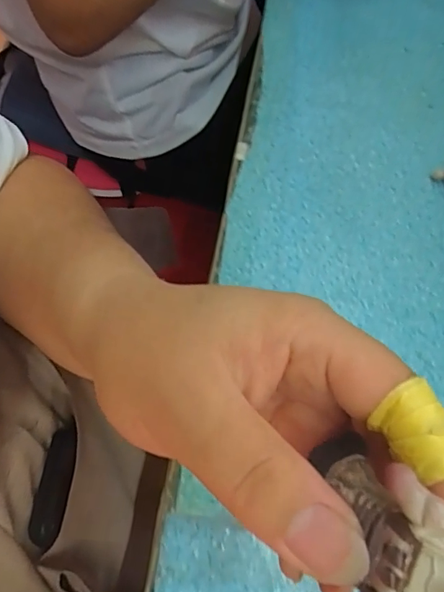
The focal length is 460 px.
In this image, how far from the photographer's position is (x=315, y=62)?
360 millimetres

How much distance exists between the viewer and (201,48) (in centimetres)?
49.4

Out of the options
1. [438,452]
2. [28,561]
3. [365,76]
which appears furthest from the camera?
[365,76]

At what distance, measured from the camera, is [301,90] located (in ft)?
1.145

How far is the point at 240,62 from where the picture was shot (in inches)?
21.42

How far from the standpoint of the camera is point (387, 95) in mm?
346

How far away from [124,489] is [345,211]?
25.3 centimetres

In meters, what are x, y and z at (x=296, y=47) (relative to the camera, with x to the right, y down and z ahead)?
(0.062, -0.203, 0.371)

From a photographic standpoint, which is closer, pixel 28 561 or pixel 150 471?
pixel 28 561

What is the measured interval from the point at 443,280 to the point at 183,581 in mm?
219

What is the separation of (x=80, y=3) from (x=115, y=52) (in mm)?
110

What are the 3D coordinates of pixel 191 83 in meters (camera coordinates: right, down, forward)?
(-0.032, -0.229, 0.495)

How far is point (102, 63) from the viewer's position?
1.459ft

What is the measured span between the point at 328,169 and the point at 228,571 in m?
0.250

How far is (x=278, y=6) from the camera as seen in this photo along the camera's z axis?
39.8 cm

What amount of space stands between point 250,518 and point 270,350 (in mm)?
43

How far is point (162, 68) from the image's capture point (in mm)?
465

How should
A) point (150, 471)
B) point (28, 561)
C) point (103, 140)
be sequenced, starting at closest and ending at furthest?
point (28, 561), point (150, 471), point (103, 140)

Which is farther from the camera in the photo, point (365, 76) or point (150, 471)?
point (150, 471)

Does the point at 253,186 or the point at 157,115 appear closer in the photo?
the point at 253,186

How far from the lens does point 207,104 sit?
506 millimetres

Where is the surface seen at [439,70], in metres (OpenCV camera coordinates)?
(0.176, -0.182, 0.362)

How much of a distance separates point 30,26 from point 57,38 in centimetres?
7.5
